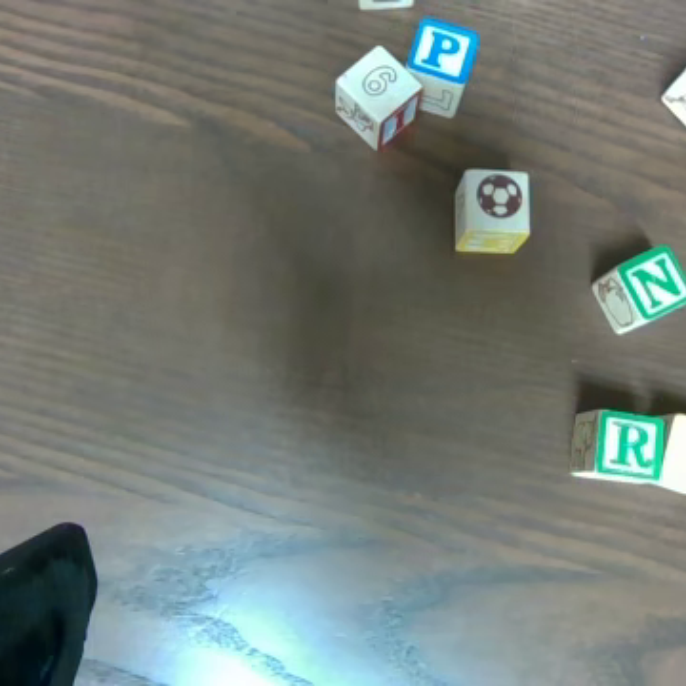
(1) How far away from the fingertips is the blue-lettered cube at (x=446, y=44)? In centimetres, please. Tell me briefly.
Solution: 27 centimeters away.
